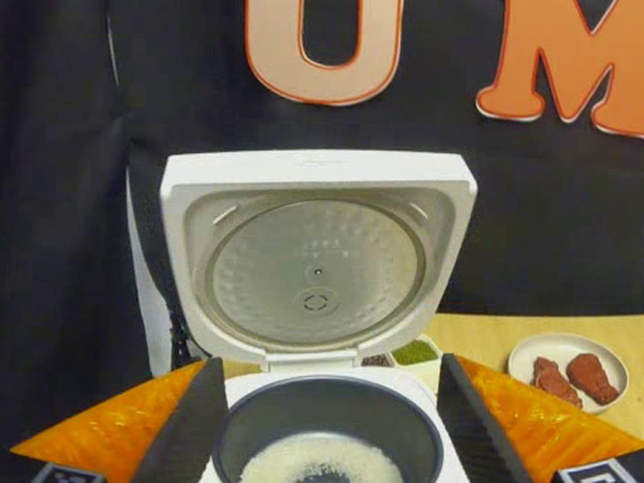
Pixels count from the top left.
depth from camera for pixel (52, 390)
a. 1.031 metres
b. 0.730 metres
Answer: b.
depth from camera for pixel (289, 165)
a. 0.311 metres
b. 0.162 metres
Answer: a.
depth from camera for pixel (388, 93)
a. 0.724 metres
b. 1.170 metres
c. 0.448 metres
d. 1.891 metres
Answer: a.
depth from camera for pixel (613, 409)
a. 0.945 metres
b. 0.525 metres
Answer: b.
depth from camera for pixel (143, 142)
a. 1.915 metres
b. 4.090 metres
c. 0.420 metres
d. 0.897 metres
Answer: d.
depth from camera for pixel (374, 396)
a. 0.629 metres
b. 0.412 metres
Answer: b.
